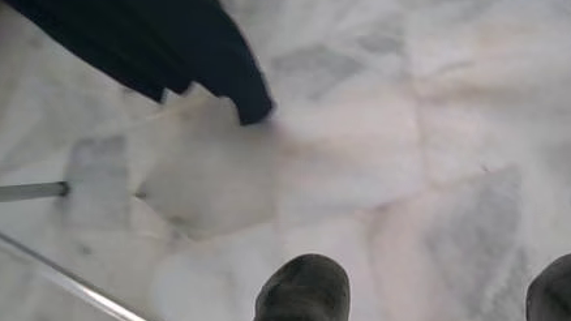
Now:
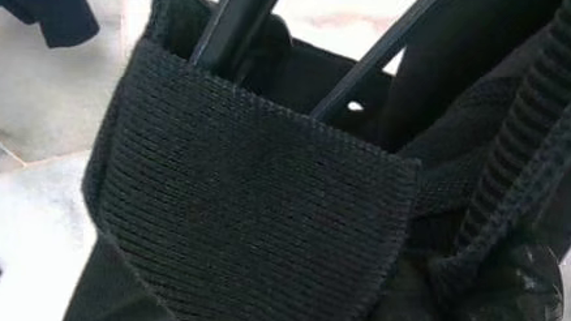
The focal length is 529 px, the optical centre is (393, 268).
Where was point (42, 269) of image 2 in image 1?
out of view
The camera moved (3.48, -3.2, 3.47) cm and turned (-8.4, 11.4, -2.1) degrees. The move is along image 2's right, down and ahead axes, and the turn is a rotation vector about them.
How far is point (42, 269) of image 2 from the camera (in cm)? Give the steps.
Match in image 1: out of view, so can't triangulate
Estimated depth ~ 78.0 cm
